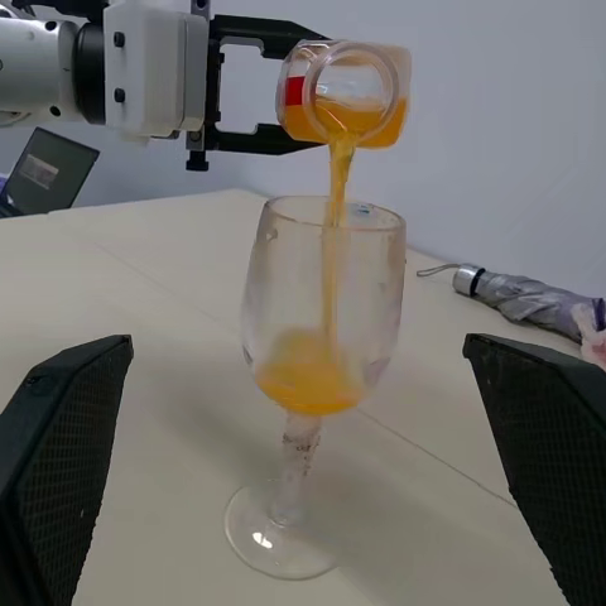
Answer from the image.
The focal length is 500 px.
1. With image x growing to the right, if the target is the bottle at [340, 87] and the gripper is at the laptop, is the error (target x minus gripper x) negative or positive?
Positive
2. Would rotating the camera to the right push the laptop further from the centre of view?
Yes
